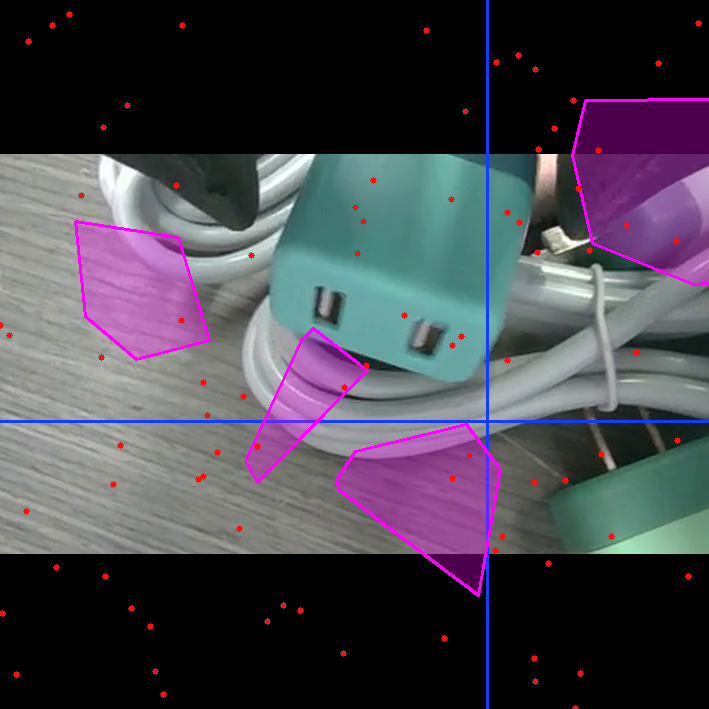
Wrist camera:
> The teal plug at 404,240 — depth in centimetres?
12.3 cm
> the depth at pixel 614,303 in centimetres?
14.8 cm
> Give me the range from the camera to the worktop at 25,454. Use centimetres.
18.4 cm
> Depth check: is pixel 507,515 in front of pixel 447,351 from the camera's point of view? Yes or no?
no
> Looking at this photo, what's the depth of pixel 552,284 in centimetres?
15.1 cm
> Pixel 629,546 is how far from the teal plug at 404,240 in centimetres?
7.8 cm
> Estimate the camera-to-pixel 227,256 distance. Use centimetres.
17.6 cm
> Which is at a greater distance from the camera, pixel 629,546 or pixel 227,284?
pixel 227,284
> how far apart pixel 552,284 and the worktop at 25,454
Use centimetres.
13.5 cm
